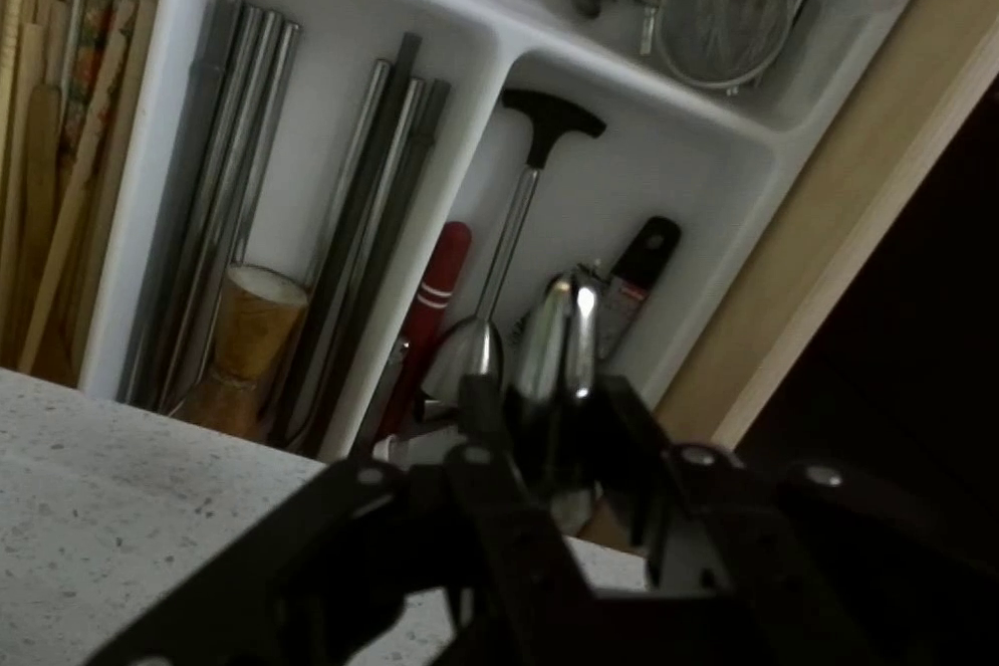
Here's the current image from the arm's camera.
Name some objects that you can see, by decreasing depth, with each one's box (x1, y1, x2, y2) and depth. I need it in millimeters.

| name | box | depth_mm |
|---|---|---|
| red handled utensil | [371, 222, 472, 440] | 343 |
| metal straw | [304, 59, 393, 288] | 308 |
| metal straw | [231, 21, 301, 263] | 301 |

